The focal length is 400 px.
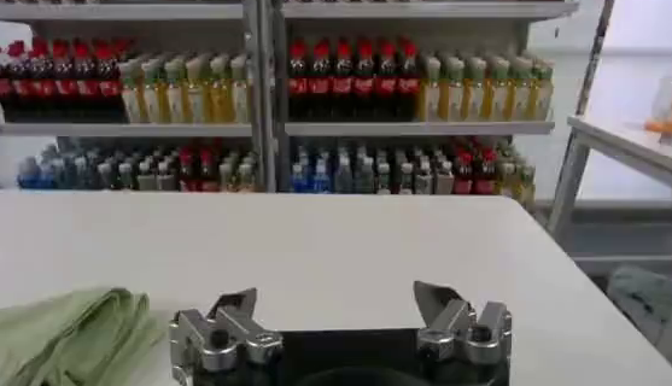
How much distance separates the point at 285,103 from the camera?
132.0 centimetres

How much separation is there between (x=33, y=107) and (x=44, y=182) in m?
0.26

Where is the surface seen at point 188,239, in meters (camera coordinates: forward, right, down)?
(0.531, -0.198, 0.062)

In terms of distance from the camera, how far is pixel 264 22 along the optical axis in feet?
3.80

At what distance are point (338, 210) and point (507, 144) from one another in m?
1.23

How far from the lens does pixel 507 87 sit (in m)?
1.32

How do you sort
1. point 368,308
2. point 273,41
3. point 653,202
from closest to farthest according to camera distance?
point 368,308 < point 273,41 < point 653,202

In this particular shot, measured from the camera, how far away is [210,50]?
1536 millimetres

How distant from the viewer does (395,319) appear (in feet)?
1.30

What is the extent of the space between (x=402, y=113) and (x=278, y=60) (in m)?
0.44

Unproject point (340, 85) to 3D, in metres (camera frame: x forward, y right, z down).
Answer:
(1.322, 0.015, -0.350)

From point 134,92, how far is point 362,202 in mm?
1039

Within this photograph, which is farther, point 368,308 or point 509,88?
point 509,88

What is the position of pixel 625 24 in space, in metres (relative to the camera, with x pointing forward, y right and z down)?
(1.831, 1.294, -0.750)

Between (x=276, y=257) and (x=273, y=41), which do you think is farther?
(x=273, y=41)

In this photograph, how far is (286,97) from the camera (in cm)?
132.4

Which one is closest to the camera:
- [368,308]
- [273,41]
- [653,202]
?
[368,308]

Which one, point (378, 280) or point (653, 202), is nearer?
point (378, 280)

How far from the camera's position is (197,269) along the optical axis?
467mm

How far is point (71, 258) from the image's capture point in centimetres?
48.4

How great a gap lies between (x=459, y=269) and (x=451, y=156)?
1087 millimetres

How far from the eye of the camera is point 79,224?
1.844 feet

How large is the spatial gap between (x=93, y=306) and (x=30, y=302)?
0.14m
